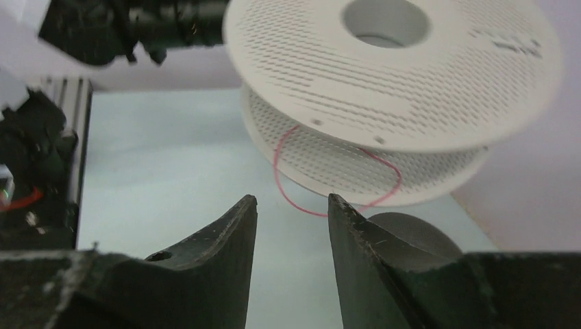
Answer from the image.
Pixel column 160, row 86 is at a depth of 76 cm.
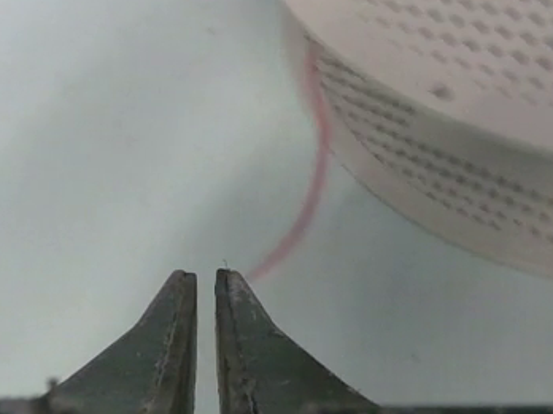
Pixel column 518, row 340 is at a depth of 18 cm.
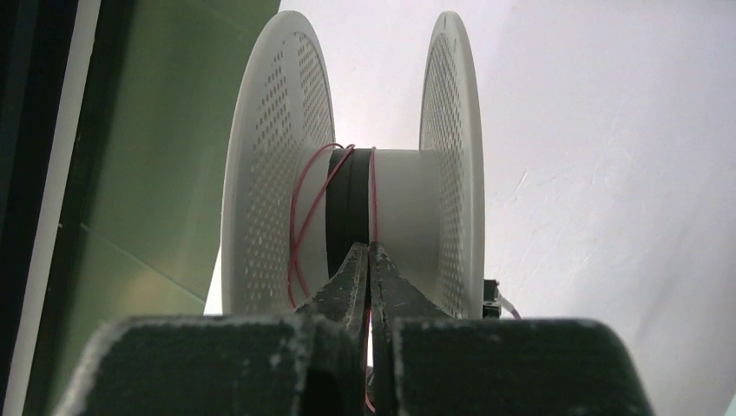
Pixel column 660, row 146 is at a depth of 54 cm.
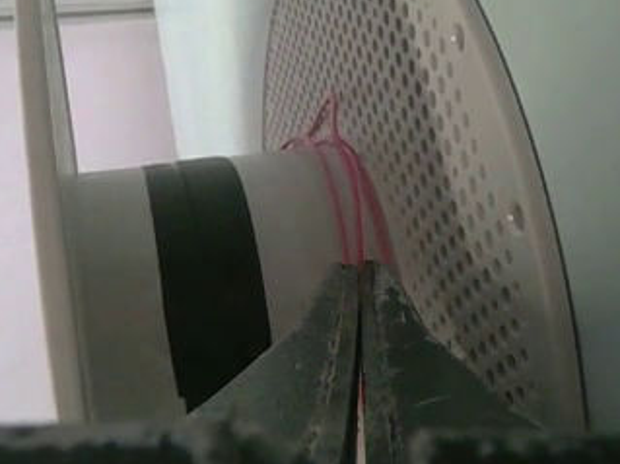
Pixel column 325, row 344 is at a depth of 11 cm.
